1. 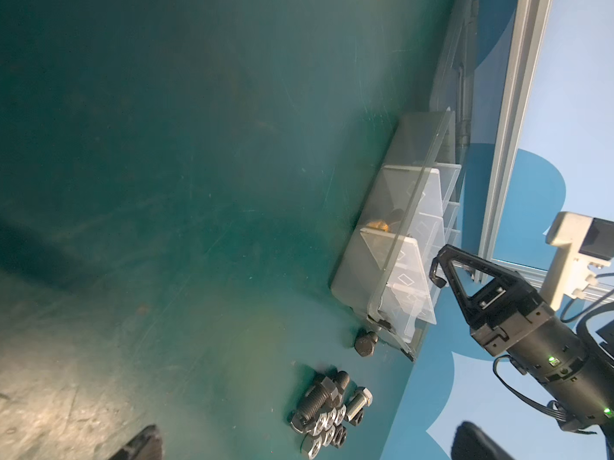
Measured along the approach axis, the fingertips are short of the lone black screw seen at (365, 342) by 208 mm.
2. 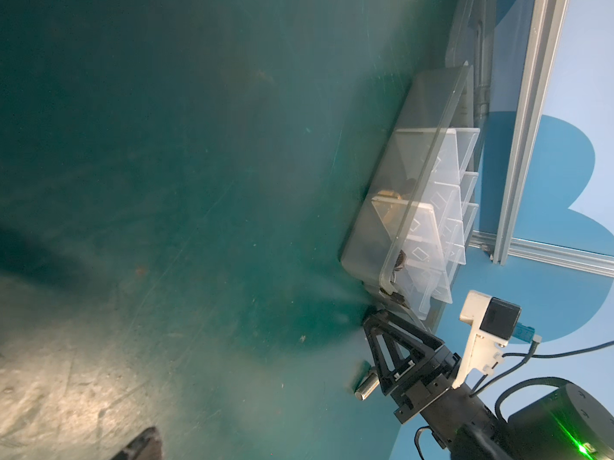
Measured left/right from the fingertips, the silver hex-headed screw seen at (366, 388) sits 73 mm to the right.
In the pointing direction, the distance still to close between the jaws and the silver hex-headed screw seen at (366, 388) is 199 mm.
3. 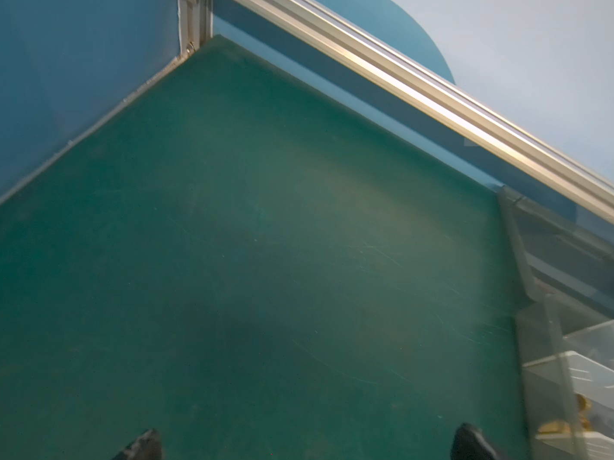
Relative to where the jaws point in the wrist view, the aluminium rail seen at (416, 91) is 95 mm up.
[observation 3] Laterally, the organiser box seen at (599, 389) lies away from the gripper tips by 264 mm to the right.
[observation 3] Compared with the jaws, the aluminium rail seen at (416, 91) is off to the right.
